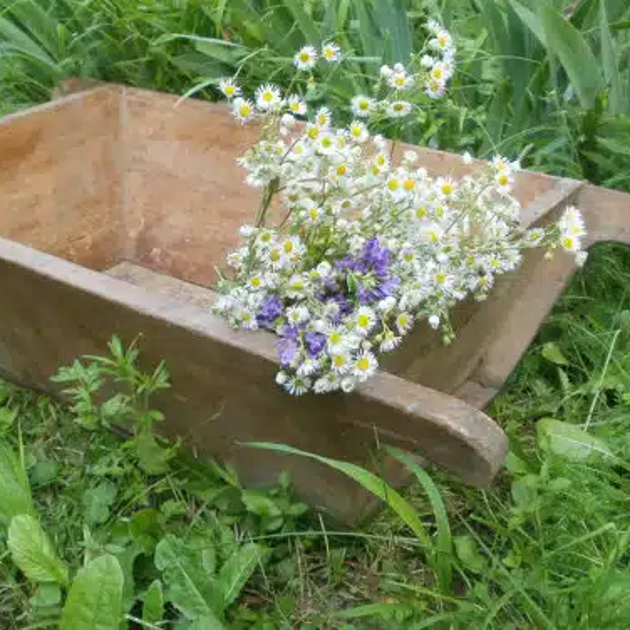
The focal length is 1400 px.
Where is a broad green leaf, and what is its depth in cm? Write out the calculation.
Pixel: (366, 483)
Edges: (247, 443), (431, 540)
Span in pixels = √((431 − 247)² + (540 − 443)²) = 208 px
Actual span ≈ 16.7 cm
Distance from the camera = focal length × actual span ÷ span in pixels = 1400 × 16.7 ÷ 208 = 112.4 cm
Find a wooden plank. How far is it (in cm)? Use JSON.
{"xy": [188, 335], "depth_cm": 115.2}
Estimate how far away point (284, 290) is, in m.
1.11
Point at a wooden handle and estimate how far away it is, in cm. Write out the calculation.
Pixel: (431, 428)
Edges: (357, 392), (503, 459)
Span in pixels = √((503 − 357)² + (459 − 392)²) = 161 px
Actual span ≈ 11.9 cm
Distance from the camera = focal length × actual span ÷ span in pixels = 1400 × 11.9 ÷ 161 = 103.5 cm
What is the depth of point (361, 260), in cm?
111.0
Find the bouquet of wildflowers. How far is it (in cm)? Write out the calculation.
Pixel: (366, 227)
Edges: (278, 381), (453, 42)
Span in pixels = √((453 − 278)² + (381 − 42)²) = 382 px
Actual span ≈ 30.9 cm
Distance from the camera = focal length × actual span ÷ span in pixels = 1400 × 30.9 ÷ 382 = 113.2 cm
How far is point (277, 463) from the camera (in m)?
1.22
